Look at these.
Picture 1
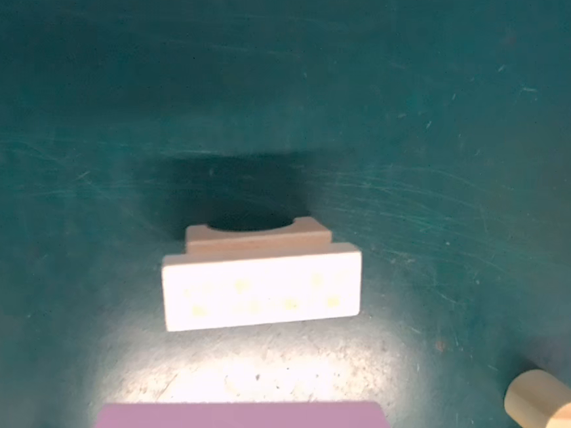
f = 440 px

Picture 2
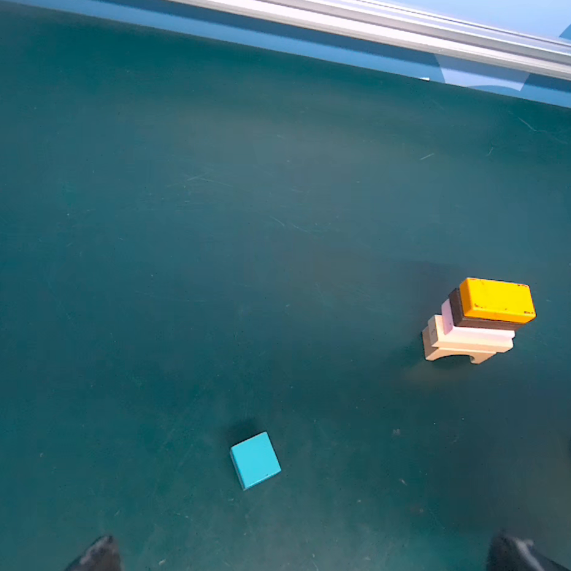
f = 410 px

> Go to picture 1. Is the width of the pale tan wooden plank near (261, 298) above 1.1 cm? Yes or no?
yes
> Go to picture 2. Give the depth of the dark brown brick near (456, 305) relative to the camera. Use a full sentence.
The distance between the lens and the dark brown brick near (456, 305) is 35.1 cm.
